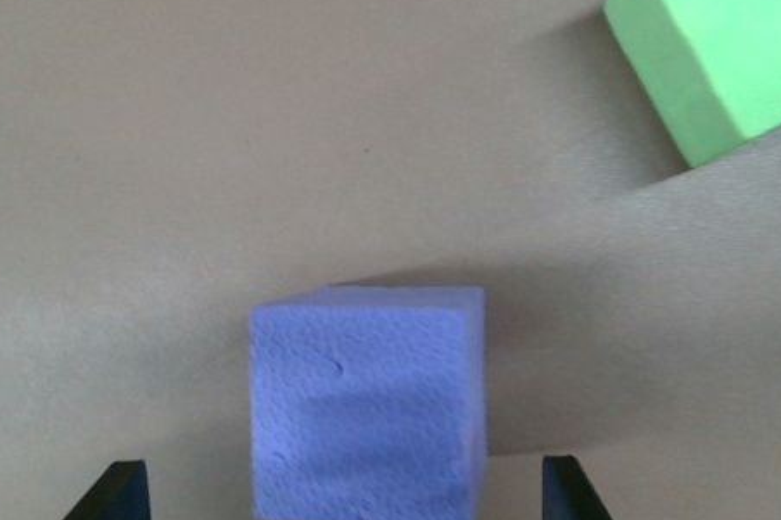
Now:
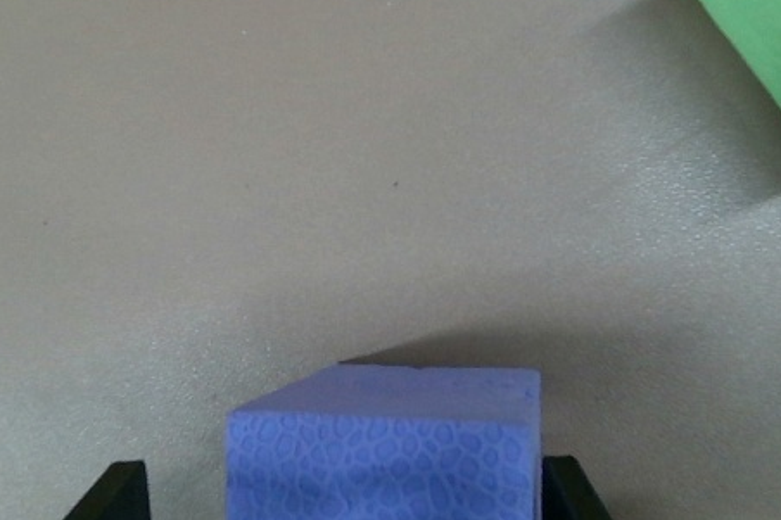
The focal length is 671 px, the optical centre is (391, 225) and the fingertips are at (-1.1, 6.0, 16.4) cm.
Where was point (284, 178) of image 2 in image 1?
[277, 138]
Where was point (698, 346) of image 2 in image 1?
[584, 292]
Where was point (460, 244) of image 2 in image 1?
[412, 201]
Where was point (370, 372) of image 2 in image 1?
[351, 289]
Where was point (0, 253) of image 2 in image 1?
[36, 179]
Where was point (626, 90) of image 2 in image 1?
[550, 93]
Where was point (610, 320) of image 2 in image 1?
[519, 268]
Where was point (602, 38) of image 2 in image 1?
[535, 50]
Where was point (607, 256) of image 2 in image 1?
[522, 220]
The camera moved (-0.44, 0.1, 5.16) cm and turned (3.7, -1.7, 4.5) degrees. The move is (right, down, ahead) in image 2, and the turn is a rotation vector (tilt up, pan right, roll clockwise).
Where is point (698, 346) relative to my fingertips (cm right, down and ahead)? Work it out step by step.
Match in image 1: (584, 292)
Lens distortion: small
With the camera's turn undone = (584, 292) rotated by (-3.7, 1.7, -4.5) degrees = (614, 320)
Parallax in x = 614 − 698 = -84 px
Pixels from centre = 614 − 391 = 223 px
Depth = (focal length × move right − pixels from centre × move ahead) ÷ parallax = (671 × (-0.44) − 223 × 5.16) ÷ (-84) = (-295.24 − 1150.68) ÷ (-84) = -1445.92 ÷ (-84) = 17.2 cm
Right of the camera = (x − centre x) × depth ÷ focal length = (698 − 391) × 17.2 ÷ 671 = 7.9 cm
Down from the camera = (y − centre y) × depth ÷ focal length = (346 − 225) × 17.2 ÷ 671 = 3.1 cm
From the fingertips = (right, down, depth) − fingertips = (7.9, 3.1, 17.2) − (-1.1, 6.0, 16.4) = (9.0, -2.9, 0.8) cm
If I closed now, would that point be between the fingertips? no
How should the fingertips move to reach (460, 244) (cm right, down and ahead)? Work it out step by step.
Match in image 1: (412, 201)
Lens distortion: small
With the camera's turn undone = (412, 201) rotated by (-3.7, 1.7, -4.5) degrees = (432, 242)
Parallax in x = 432 − 460 = -28 px
Pixels from centre = 432 − 391 = 41 px
Depth = (focal length × move right − pixels from centre × move ahead) ÷ parallax = (671 × (-0.44) − 41 × 5.16) ÷ (-28) = (-295.24 − 211.56) ÷ (-28) = -506.8 ÷ (-28) = 18.1 cm
Right of the camera = (x − centre x) × depth ÷ focal length = (460 − 391) × 18.1 ÷ 671 = 1.9 cm
Down from the camera = (y − centre y) × depth ÷ focal length = (244 − 225) × 18.1 ÷ 671 = 0.5 cm
From the fingertips = (right, down, depth) − fingertips = (1.9, 0.5, 18.1) − (-1.1, 6.0, 16.4) = (3.0, -5.5, 1.7) cm
If I closed now, would that point be between the fingertips? no
